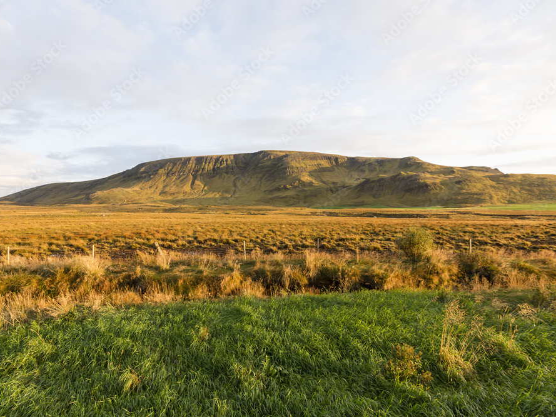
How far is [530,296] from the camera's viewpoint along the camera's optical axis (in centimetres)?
807

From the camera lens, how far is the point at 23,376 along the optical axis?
4128 millimetres

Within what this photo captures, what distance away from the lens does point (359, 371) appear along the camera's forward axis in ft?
15.1

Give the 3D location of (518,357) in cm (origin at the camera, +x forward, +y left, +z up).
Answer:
(469, -460, -287)

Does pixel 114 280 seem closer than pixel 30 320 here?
No

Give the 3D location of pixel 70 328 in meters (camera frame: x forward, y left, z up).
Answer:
(5.74, 5.03, -2.92)

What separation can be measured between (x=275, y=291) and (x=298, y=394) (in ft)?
21.4

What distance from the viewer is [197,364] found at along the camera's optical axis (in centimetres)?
476

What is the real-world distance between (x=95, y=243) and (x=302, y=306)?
78.6ft

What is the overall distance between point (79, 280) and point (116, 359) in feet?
22.8

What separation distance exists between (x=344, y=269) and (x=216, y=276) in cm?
602

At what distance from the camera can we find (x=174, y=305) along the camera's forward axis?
295 inches

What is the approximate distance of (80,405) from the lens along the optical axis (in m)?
3.62

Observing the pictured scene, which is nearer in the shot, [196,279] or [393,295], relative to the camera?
[393,295]

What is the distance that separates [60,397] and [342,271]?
10.1m

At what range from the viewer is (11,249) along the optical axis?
18785 mm

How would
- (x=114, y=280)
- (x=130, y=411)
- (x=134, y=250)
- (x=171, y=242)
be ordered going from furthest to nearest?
(x=171, y=242), (x=134, y=250), (x=114, y=280), (x=130, y=411)

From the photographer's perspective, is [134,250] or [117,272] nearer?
[117,272]

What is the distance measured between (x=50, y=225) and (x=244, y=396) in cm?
4638

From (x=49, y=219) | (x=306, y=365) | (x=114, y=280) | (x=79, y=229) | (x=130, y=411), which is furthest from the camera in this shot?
(x=49, y=219)

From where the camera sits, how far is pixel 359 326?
19.4 ft

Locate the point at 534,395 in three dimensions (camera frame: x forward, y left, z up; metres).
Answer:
(3.75, -3.92, -2.87)

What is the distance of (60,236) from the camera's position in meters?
25.3
